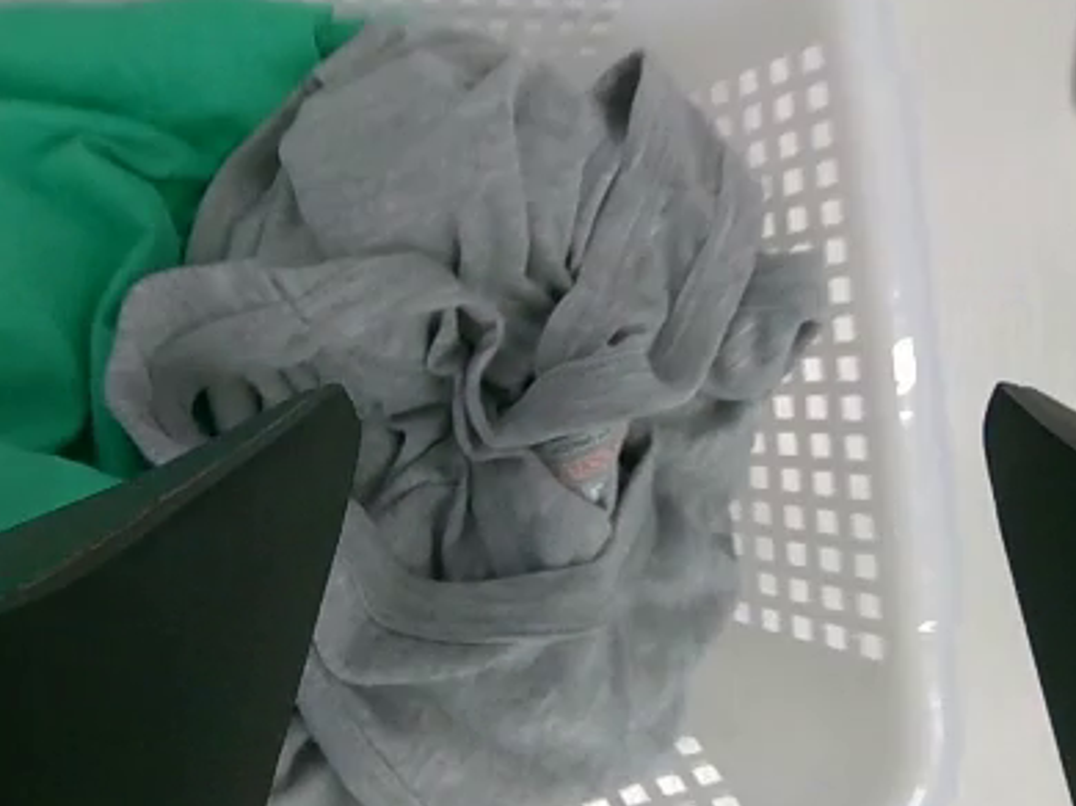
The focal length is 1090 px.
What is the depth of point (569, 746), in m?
0.237
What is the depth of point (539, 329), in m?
0.250
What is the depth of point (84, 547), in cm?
8.9
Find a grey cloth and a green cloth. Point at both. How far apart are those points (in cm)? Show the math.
Grey cloth: at (486, 247), depth ≈ 24.2 cm
Green cloth: at (1, 164), depth ≈ 22.3 cm
Gap across the image ≈ 10.0 cm
Depth gap = 24.2 − 22.3 = 1.9 cm
Total distance = √(gap across the image² + depth gap²) = √(10.0² + 1.9²) = 10.2 cm
